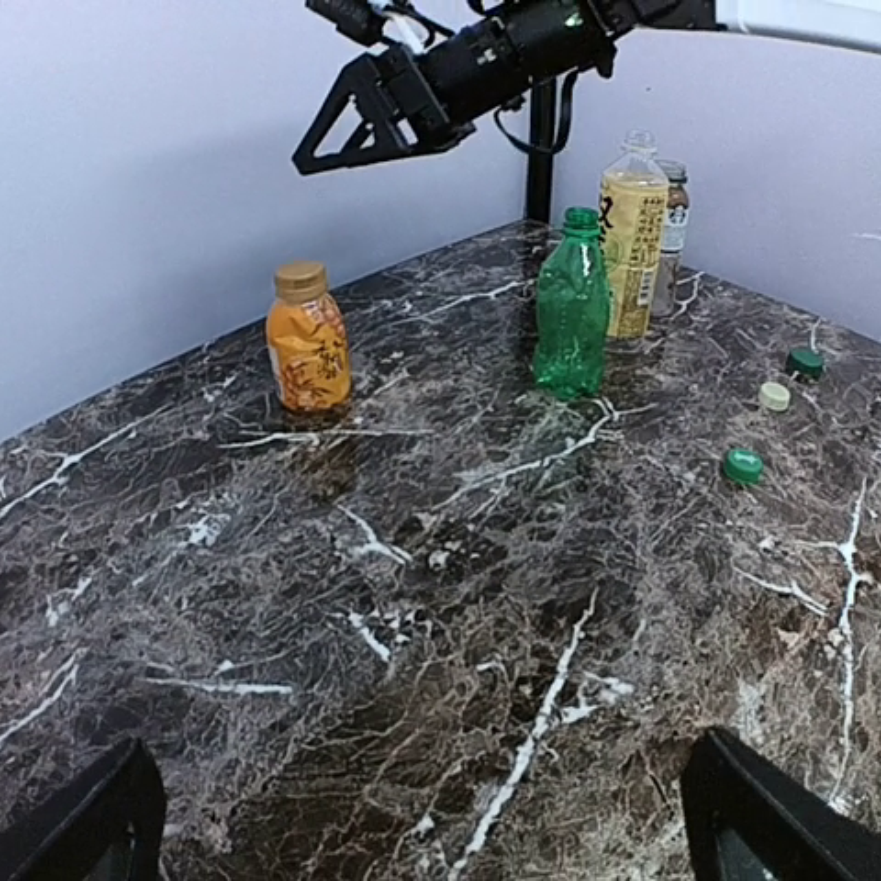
Using column numbers that increase to the right, is the column of the green cap located at 742,463 the bigger number compared with the orange bottle located at 305,325?
Answer:
yes
If the orange bottle located at 305,325 stays put and the green bottle located at 575,298 is nudged sideways toward it, is the green bottle located at 575,298 nudged left or right?
Answer:
left
To shrink the gap between the green bottle located at 575,298 and the green cap located at 742,463, which way in the picture should the green bottle located at 575,298 be slid, right or left?
Answer:
right
Were the photo printed and hung upside down on a wall, which of the green cap located at 742,463 or the green bottle located at 575,298 would be seen nearer the ceiling?
Answer:
the green cap
